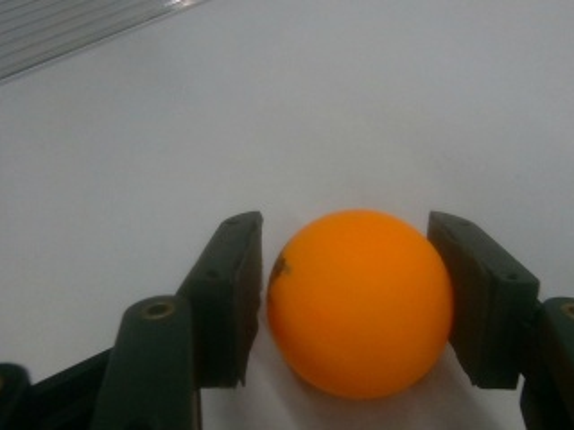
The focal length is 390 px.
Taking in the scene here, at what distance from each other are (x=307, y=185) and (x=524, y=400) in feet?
0.285

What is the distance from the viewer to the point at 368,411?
9.4cm

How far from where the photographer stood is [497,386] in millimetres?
67

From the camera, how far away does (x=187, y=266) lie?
12.1 cm

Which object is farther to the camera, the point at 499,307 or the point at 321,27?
the point at 321,27

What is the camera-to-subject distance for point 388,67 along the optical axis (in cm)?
16.1

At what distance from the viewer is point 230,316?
6.6cm

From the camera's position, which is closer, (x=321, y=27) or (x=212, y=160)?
(x=212, y=160)

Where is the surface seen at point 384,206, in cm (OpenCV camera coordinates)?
(3.2, -0.3, 12.5)

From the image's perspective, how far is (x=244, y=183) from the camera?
13.6cm

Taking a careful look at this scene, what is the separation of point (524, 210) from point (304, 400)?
8.8 centimetres

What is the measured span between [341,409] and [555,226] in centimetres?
8.4

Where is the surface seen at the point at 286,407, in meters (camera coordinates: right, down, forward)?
(0.000, 0.048, 0.096)

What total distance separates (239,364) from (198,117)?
11.3 centimetres

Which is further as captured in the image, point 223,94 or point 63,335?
point 223,94

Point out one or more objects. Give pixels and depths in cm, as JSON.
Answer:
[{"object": "ball", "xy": [359, 300], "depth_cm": 6.5}]

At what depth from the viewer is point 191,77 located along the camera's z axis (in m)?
0.169

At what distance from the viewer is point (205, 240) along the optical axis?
0.410ft
